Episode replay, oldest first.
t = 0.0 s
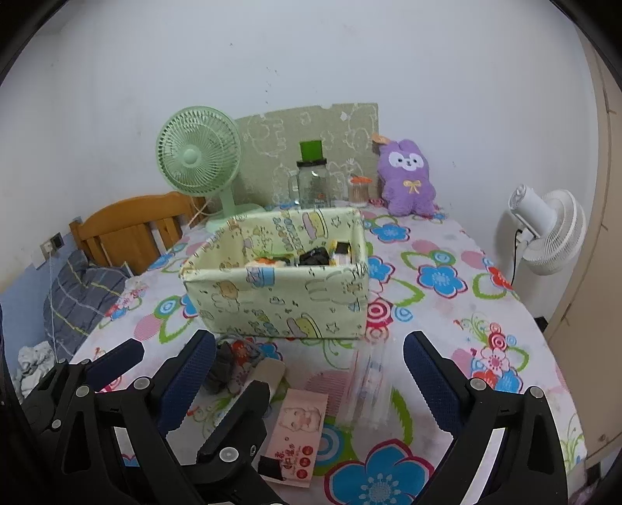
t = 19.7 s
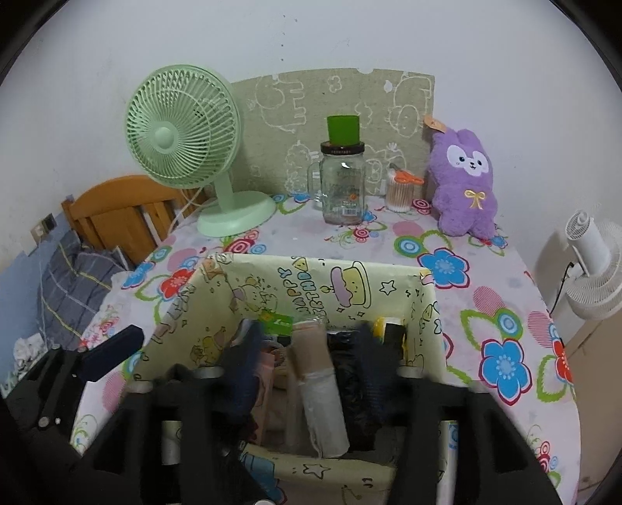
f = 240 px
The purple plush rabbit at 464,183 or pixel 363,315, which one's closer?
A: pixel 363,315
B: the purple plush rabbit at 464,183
A
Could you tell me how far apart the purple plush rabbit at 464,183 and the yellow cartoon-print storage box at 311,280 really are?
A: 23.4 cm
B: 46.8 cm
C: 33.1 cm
C
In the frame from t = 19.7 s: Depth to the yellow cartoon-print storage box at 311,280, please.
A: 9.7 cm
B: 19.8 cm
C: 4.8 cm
B
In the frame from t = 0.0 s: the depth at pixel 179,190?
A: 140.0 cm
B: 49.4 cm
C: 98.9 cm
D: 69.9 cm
B
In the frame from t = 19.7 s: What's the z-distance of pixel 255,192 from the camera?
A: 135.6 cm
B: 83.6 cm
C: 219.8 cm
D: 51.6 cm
D
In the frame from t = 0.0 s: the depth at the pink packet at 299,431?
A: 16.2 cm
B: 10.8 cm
A
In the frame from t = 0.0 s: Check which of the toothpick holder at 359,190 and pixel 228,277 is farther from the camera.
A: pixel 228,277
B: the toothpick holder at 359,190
B
